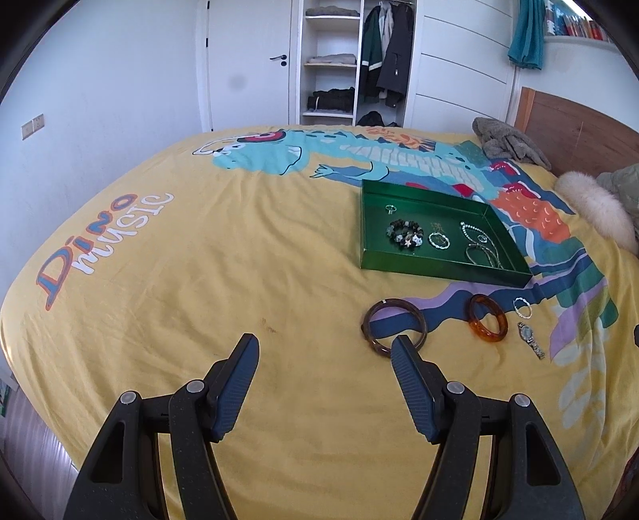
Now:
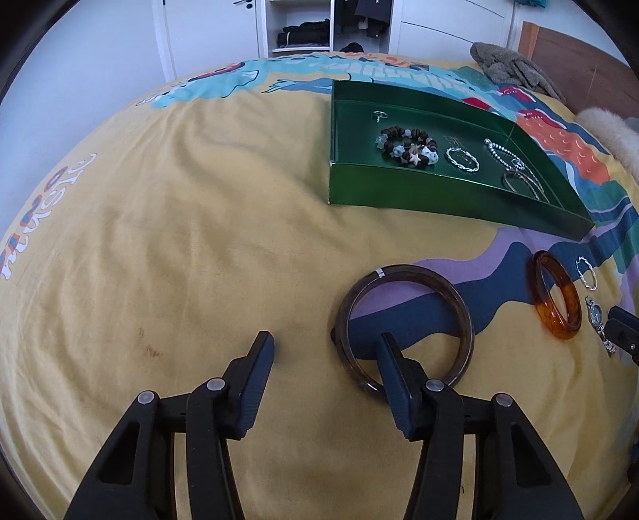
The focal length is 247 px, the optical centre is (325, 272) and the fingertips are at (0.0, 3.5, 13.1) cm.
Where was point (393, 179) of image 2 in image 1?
[393, 258]
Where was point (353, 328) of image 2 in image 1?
[372, 326]
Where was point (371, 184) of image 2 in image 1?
[382, 260]
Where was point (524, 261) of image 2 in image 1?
[464, 299]
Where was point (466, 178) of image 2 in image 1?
[436, 256]
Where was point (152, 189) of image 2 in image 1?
[251, 243]
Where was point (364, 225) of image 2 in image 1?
[377, 280]
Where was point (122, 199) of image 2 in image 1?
[221, 243]
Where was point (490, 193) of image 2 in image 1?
[451, 264]
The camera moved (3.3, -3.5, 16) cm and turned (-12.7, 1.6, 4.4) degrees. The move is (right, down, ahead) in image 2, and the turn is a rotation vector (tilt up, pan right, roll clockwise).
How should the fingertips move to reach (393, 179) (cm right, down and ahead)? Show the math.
Same point in image 1: (393, 258)
Lens distortion: too large to triangulate
Estimated depth ≈ 14.6 cm
Right of the camera ≈ 4.4 cm
Down from the camera ≈ -6.0 cm
Offset = (right, down, depth) - fingertips = (4.4, -6.0, 14.6) - (0.0, 3.5, 13.1) = (4.4, -9.5, 1.5) cm
Between the fingers? no
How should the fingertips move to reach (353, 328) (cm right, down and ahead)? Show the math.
Same point in image 1: (372, 326)
Lens distortion: small
With the camera's turn undone = (372, 326) rotated by (12.7, -1.6, -4.4) degrees = (366, 267)
Shift in y = 267 - 328 = -61 px
Pixels from centre = 267 - 272 = -5 px
Depth = (focal length × move down - pixels from centre × move ahead) / shift = (247 × (-3.5) - (-5) × 16) / (-61) = (-864.5 - (-80)) / (-61) = -784.5 / (-61) = 12.9 cm
Right of the camera = (x - centre x) × depth / focal length = (353 - 325) × 12.9 / 247 = 1.5 cm
Down from the camera = (y - centre y) × depth / focal length = (328 - 272) × 12.9 / 247 = 2.9 cm
Offset = (right, down, depth) - fingertips = (1.5, 2.9, 12.9) - (0.0, 3.5, 13.1) = (1.5, -0.6, -0.2) cm
Between the fingers? yes
